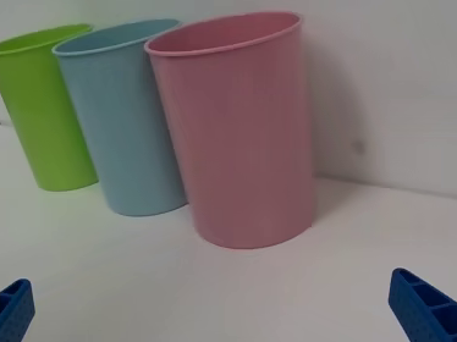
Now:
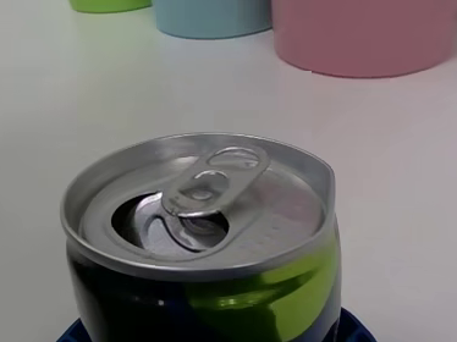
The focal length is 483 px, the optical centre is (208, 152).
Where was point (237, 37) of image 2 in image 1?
[167, 211]
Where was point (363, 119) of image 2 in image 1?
[248, 287]
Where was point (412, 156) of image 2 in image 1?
[275, 318]
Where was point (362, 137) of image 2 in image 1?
[246, 304]
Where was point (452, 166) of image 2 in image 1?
[300, 323]
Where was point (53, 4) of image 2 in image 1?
[22, 182]
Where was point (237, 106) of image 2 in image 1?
[164, 284]
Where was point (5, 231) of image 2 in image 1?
out of view
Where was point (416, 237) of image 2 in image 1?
out of view
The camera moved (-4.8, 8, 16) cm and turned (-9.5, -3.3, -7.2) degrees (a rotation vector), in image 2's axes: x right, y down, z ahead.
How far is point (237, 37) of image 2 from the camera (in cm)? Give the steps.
In image 1: (167, 211)
Lens distortion: small
Corrected for the turn = (167, 211) rotated by (9.5, 3.3, 7.2) degrees = (193, 127)
Disparity in y = 127 - 37 = 90 px
Pixels from centre = 127 - 152 = -25 px
Depth = (focal length · move down - pixels from centre · move ahead) / disparity = (483 · 8 - (-25) · 16) / 90 = (3864 - (-400)) / 90 = 4264 / 90 = 47.4 cm
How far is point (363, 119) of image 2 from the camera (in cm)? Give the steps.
In image 1: (248, 287)
Lens distortion: small
Corrected for the turn = (248, 287) rotated by (9.5, 3.3, 7.2) degrees = (263, 210)
Disparity in x = 263 - 363 = -100 px
Pixels from centre = 263 - 208 = 55 px
Depth = (focal length · move right - pixels from centre · move ahead) / disparity = (483 · (-4.8) - 55 · 16) / (-100) = (-2318.4 - 880) / (-100) = -3198.4 / (-100) = 32.0 cm
